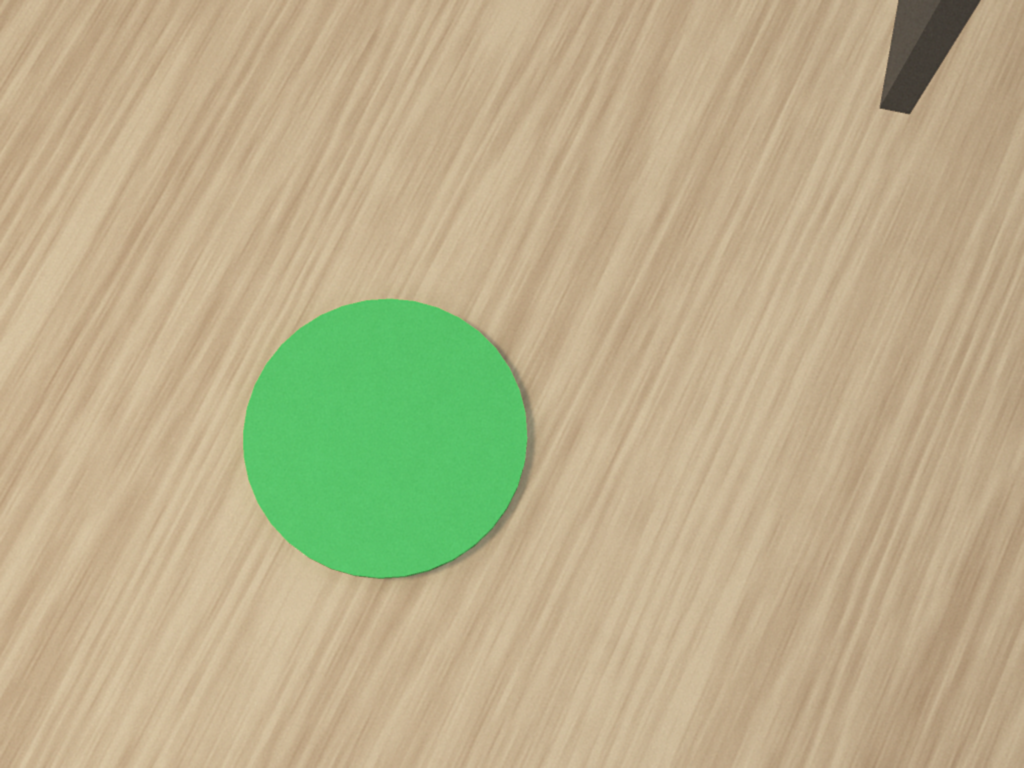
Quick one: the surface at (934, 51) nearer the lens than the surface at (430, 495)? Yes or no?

Yes.

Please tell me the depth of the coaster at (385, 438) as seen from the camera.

44.8 cm.

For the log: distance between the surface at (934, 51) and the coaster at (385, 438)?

19.8 cm.

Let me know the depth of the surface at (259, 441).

44.8 cm.

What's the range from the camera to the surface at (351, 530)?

44.2 cm.

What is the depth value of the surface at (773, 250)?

46.6 cm.

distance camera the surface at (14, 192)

47.2 cm.

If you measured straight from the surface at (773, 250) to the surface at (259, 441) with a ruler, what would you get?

17.3 cm.

